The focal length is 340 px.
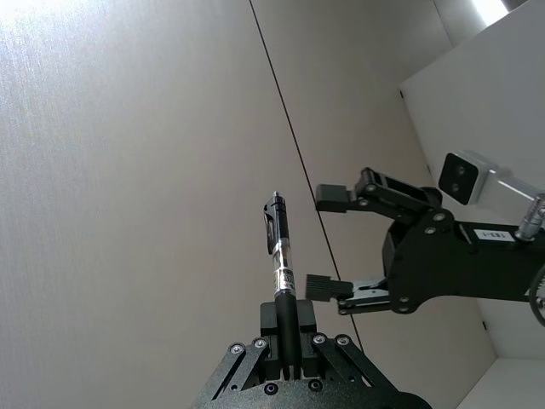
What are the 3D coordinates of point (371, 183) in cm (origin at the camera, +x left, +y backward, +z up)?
(-5.4, -18.5, 0.9)

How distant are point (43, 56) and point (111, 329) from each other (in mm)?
303

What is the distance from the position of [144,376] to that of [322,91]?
548 mm

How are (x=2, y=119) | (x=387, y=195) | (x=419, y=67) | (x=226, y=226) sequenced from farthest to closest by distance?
(x=419, y=67) → (x=226, y=226) → (x=2, y=119) → (x=387, y=195)

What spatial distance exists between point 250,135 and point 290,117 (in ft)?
0.33

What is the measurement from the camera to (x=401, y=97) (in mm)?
839

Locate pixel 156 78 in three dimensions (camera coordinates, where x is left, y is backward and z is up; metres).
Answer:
(0.156, -0.443, 0.160)

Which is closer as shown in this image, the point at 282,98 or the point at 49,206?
the point at 49,206

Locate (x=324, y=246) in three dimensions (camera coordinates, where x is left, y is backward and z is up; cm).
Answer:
(-8.3, -54.6, -7.7)

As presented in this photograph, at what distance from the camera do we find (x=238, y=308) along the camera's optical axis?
421 millimetres

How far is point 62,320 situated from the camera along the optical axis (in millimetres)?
310

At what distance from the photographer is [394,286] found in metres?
0.22

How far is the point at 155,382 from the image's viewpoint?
33.9 centimetres

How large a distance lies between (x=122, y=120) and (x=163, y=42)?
142 millimetres

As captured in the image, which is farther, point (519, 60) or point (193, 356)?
point (519, 60)

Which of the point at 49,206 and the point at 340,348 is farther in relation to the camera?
the point at 49,206

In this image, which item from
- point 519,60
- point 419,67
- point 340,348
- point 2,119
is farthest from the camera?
point 419,67

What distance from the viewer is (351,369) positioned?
133 mm

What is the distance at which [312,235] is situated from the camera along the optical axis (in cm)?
53.7

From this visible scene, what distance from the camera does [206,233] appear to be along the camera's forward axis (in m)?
0.42

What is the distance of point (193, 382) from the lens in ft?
1.18

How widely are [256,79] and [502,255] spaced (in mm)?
453

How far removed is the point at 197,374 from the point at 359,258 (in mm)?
333
